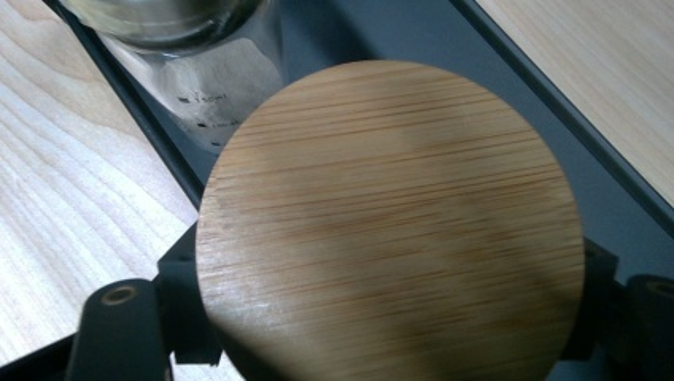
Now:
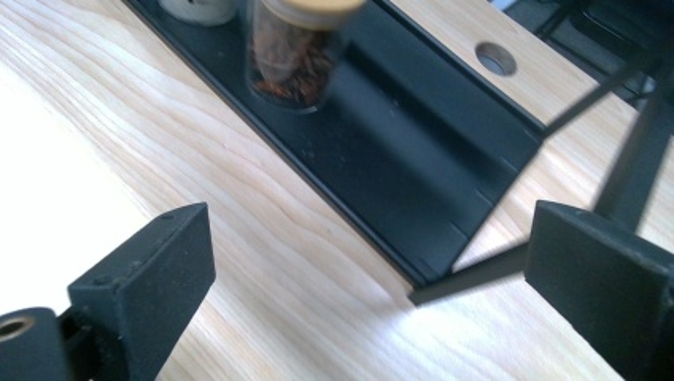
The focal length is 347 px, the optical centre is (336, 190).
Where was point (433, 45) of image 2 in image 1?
[602, 154]
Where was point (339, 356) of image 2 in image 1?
out of view
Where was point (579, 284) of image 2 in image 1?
on the gripper
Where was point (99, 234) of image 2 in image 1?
out of view
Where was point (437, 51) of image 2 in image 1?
[609, 166]
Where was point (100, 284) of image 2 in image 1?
on the gripper
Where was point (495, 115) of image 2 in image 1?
out of view
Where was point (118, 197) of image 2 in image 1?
out of view
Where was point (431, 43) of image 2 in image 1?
[600, 151]
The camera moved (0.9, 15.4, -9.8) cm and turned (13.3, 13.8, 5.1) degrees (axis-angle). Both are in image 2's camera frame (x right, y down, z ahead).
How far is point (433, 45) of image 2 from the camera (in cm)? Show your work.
Same point in image 1: (602, 154)
Lens distortion: small
Corrected for the turn = (602, 154) rotated by (-13.3, -13.8, -5.1) degrees = (487, 218)
Disparity in y = 218 − 45 = 173 px
Pixels from centre = 218 − 190 = 28 px
Depth = (focal length × move down − pixels from centre × move ahead) ÷ disparity = (347 × 15.4 − 28 × (-9.8)) ÷ 173 = (5343.8 − (-274.4)) ÷ 173 = 5618.2 ÷ 173 = 32.5 cm
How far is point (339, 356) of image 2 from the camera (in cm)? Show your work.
Same point in image 1: out of view, so can't triangulate
Depth ≈ 19.6 cm
